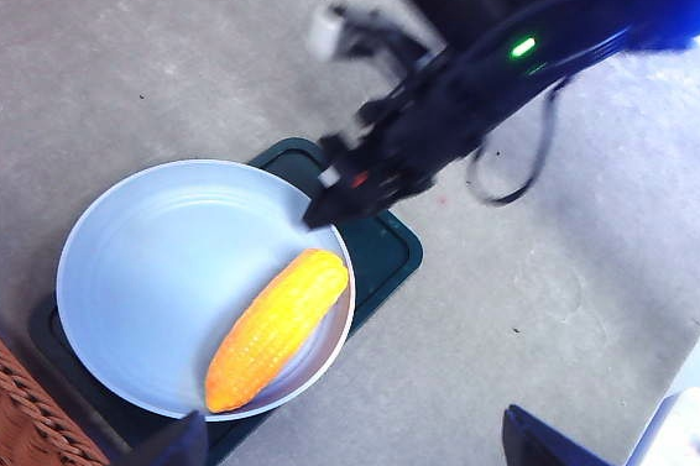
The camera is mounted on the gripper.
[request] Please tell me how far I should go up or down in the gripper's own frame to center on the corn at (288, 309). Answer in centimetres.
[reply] down by 7.8
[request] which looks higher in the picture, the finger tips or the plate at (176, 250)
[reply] the plate at (176, 250)
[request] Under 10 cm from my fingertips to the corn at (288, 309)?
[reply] no
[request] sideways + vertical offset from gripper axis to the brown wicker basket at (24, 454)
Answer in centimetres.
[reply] left by 19.0, then down by 13.0
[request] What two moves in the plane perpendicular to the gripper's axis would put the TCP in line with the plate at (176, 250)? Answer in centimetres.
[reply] left by 13.9, then down by 5.2
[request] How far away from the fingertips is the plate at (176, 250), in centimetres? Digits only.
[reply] 34.3
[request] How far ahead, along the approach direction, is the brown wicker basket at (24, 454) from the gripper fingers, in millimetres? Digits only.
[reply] 163
